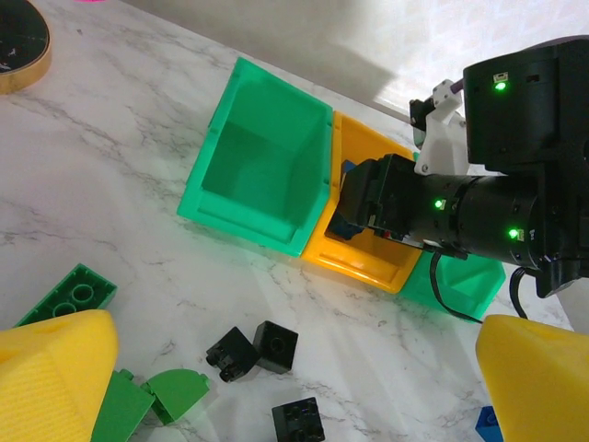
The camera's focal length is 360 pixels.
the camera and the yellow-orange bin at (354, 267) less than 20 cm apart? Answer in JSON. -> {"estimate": false}
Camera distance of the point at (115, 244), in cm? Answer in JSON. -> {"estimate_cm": 29.5}
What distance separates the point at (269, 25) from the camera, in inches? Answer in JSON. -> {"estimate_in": 20.8}
